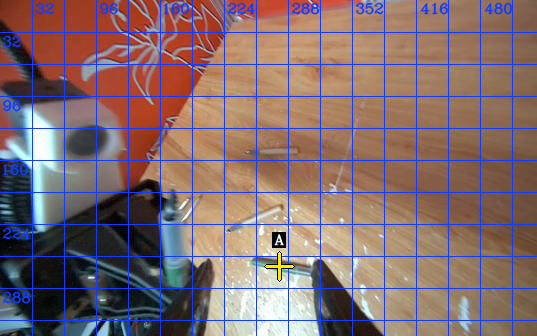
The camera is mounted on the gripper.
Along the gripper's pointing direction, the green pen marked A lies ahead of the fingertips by 0.13 m.
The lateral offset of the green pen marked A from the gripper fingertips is 0.03 m to the right.
